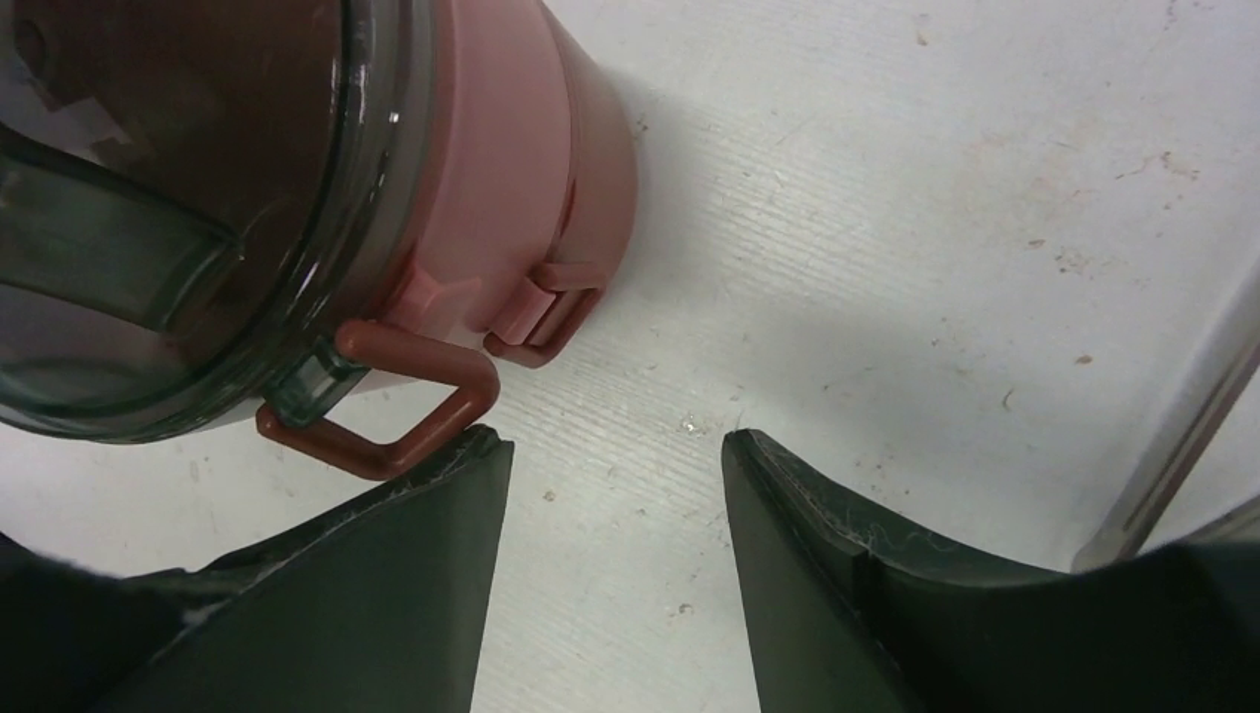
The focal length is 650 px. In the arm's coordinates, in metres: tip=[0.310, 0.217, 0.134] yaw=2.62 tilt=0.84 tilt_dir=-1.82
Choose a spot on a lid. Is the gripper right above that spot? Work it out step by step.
Lid: at (207, 118)
Where the gripper would land: (704, 377)
Error right in the picture ≈ -0.051 m
Error up in the picture ≈ 0.061 m
Picture right, in the arm's axes = (cos(yaw), sin(yaw)) = (cos(2.62), sin(2.62)) = (-0.867, 0.498)
Picture up, in the arm's axes = (-sin(yaw), cos(yaw)) = (-0.498, -0.867)
Move = error right · picture right + error up · picture up = -0.051 · (-0.867, 0.498) + 0.061 · (-0.498, -0.867) = (0.014, -0.078) m
Target = tip + move = (0.310, 0.217) + (0.014, -0.078) = (0.324, 0.139) m
Distance to move = √(0.014² + (-0.078)²) = 0.079 m
Lined up (within 0.02 m)? 0.079 ≥ 0.02, so no
